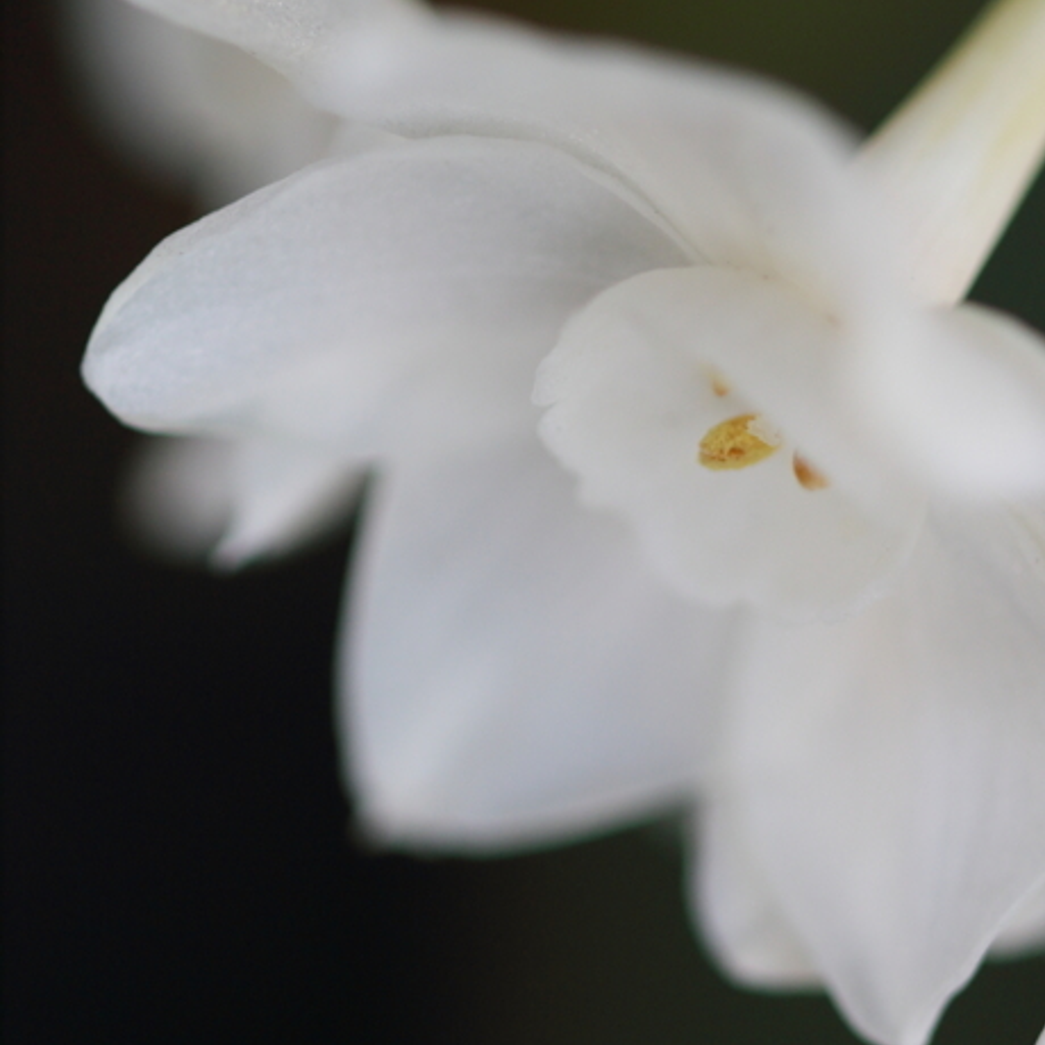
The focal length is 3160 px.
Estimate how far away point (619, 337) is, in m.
0.072
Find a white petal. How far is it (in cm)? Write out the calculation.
Location: (371, 301)
Edge pixels: (87, 375), (650, 226)
Size in the image = sqrt((650 - 87)**2 + (375 - 226)**2) = 582 px
Actual size ~ 1.3 cm
Depth = focal length * actual size / size in the image = 3160 * 1.3 / 582 = 7.1 cm
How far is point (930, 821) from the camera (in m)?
0.073
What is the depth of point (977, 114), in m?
0.072
